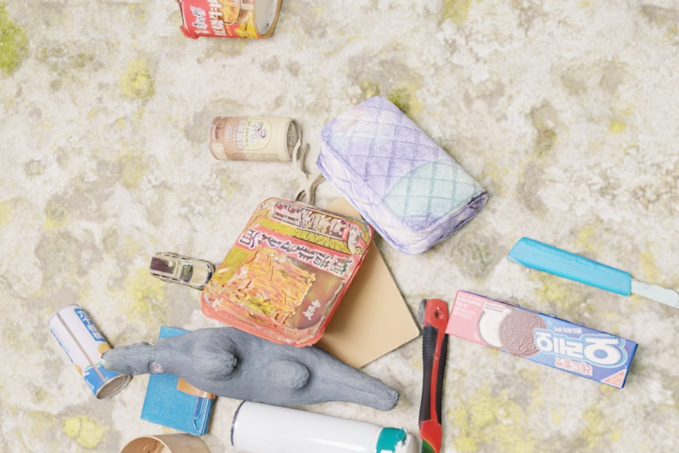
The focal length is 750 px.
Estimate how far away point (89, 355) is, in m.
1.014
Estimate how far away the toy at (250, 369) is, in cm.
91.3
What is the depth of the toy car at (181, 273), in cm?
102.4
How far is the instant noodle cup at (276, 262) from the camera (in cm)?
91.5
